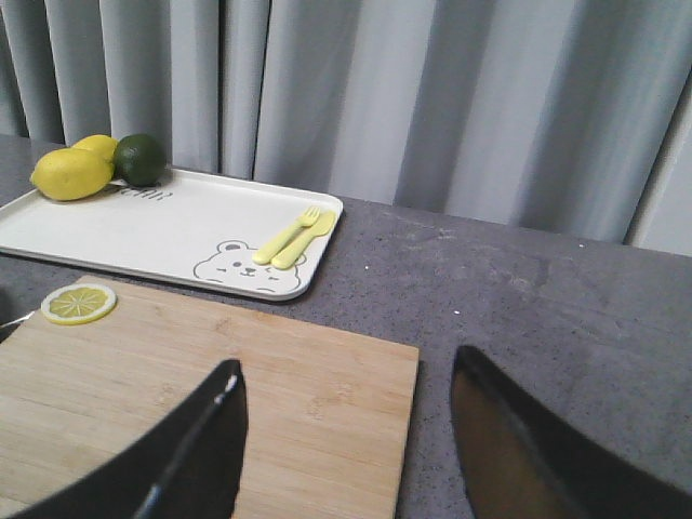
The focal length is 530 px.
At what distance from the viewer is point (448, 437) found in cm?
39.7

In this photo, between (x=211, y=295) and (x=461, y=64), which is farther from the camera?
(x=461, y=64)

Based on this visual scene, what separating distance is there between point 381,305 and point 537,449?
0.47 metres

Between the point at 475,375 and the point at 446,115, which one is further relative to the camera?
the point at 446,115

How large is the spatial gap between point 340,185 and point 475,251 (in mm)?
256

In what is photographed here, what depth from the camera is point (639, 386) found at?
474 millimetres

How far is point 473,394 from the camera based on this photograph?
9.6 centimetres

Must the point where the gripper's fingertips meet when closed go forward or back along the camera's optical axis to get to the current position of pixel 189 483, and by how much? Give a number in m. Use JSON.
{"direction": "back", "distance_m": 0.041}

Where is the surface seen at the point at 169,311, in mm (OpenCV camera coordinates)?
(-153, 57, 472)

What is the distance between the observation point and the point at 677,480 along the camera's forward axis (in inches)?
15.14

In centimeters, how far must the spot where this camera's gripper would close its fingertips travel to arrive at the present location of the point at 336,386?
30.4

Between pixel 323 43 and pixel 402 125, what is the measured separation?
0.15 metres

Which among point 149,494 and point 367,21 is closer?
point 149,494

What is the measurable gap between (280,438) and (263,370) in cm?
6.9

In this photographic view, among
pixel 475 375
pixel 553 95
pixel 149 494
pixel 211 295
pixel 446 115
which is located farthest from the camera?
pixel 446 115

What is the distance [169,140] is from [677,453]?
0.76m

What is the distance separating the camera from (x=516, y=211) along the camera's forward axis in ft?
2.48

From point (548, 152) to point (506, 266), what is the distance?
184 millimetres

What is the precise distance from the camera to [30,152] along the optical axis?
2.577 ft

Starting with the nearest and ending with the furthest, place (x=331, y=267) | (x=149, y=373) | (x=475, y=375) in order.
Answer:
1. (x=475, y=375)
2. (x=149, y=373)
3. (x=331, y=267)

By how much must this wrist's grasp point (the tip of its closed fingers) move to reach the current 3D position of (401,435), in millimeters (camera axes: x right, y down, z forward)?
(38, 100, 259)

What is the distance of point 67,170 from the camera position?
25.35 inches

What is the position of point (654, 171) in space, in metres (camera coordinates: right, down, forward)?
(0.411, -0.100, 0.707)

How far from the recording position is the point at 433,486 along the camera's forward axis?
0.36 m

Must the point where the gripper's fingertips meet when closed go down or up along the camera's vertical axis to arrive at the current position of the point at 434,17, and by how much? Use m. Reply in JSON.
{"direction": "up", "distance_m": 0.316}

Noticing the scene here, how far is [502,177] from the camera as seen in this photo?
74.8 centimetres

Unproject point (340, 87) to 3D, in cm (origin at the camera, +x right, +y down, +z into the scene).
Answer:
(-0.4, -22.9, 76.4)
